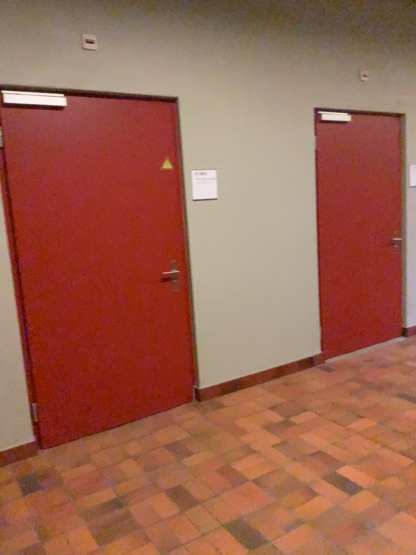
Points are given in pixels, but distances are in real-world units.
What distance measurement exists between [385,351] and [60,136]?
329 centimetres

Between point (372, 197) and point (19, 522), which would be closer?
point (19, 522)

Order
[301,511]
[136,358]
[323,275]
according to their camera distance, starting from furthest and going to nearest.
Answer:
[323,275] > [136,358] > [301,511]

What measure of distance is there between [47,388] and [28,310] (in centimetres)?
51

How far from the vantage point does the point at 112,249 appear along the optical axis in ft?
9.94

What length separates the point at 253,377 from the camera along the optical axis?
373 centimetres

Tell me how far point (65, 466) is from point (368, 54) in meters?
4.08

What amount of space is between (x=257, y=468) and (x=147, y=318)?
124cm

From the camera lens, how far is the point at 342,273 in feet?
13.9

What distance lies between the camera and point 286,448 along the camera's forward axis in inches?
106

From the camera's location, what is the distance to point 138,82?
118 inches

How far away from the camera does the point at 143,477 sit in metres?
2.49

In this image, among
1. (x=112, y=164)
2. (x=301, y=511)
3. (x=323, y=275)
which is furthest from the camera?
(x=323, y=275)

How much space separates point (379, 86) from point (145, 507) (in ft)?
12.9

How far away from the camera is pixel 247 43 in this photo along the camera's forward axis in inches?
134

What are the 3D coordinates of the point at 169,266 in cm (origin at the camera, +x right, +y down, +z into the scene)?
(-27, -3, 328)

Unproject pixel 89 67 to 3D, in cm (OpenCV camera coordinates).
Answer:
(-72, -125, 281)

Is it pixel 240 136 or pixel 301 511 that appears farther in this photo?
pixel 240 136

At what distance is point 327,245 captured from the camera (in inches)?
161

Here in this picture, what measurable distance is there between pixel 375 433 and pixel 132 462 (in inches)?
57.2

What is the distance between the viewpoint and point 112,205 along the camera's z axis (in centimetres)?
300

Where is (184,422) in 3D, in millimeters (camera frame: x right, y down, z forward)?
(-153, 1013, 3082)

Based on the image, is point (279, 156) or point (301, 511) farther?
point (279, 156)
